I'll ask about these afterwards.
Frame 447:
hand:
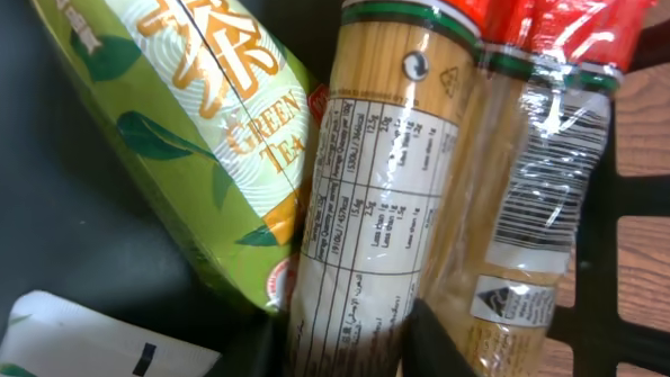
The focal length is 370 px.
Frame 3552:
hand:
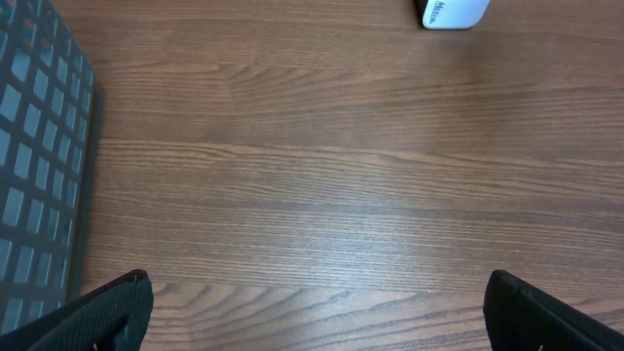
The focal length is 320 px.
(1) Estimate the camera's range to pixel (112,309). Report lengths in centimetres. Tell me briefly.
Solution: The picture puts pixel (112,309) at a depth of 7.7 cm.
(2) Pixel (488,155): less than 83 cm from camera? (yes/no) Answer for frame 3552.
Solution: Yes.
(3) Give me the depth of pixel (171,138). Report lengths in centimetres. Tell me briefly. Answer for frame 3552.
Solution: The picture puts pixel (171,138) at a depth of 38.4 cm.
